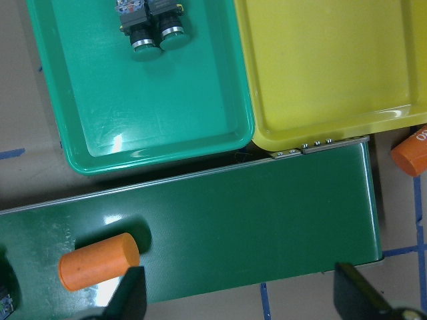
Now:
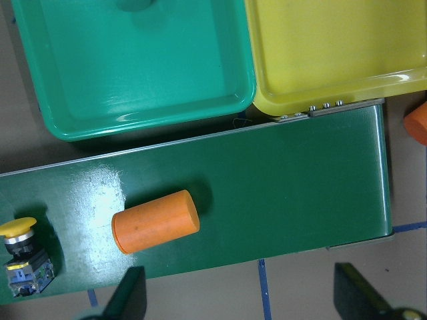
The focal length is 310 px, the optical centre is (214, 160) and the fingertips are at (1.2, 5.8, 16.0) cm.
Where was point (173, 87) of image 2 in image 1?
[181, 125]
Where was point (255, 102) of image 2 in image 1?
[254, 139]
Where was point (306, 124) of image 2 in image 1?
[297, 161]
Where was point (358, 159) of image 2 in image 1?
[347, 191]
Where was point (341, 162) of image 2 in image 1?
[332, 193]
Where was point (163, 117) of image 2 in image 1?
[172, 153]
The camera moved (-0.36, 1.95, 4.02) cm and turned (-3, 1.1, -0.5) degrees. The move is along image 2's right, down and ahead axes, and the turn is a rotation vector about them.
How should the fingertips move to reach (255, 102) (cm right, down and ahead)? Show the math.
Match in image 1: (254, 139)
Lens distortion: small
Corrected for the turn = (254, 139) rotated by (3, -1.1, 0.5) degrees = (248, 123)
Parallax in y = 123 - 102 = 21 px
Pixels from centre = 123 - 160 = -37 px
Depth = (focal length * move down - pixels from centre * move ahead) / parallax = (310 * 1.95 - (-37) * 4.02) / 21 = (604.5 - (-148.74)) / 21 = 753.24 / 21 = 35.9 cm
Right of the camera = (x - centre x) * depth / focal length = (255 - 214) * 35.9 / 310 = 4.7 cm
Down from the camera = (y - centre y) * depth / focal length = (102 - 160) * 35.9 / 310 = -6.7 cm
Offset = (right, down, depth) - fingertips = (4.7, -6.7, 35.9) - (1.2, 5.8, 16.0) = (3.5, -12.5, 19.9) cm
Between the fingers? no
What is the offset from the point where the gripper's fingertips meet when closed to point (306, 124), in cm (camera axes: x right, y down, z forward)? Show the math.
Match in image 1: (297, 161)
Lens distortion: small
Corrected for the turn = (297, 161) rotated by (3, -1.1, 0.5) degrees = (291, 145)
Parallax in y = 145 - 124 = 21 px
Pixels from centre = 145 - 160 = -15 px
Depth = (focal length * move down - pixels from centre * move ahead) / parallax = (310 * 1.95 - (-15) * 4.02) / 21 = (604.5 - (-60.3)) / 21 = 664.8 / 21 = 31.7 cm
Right of the camera = (x - centre x) * depth / focal length = (306 - 214) * 31.7 / 310 = 9.4 cm
Down from the camera = (y - centre y) * depth / focal length = (124 - 160) * 31.7 / 310 = -3.7 cm
Offset = (right, down, depth) - fingertips = (9.4, -3.7, 31.7) - (1.2, 5.8, 16.0) = (8.2, -9.5, 15.7) cm
Between the fingers? no
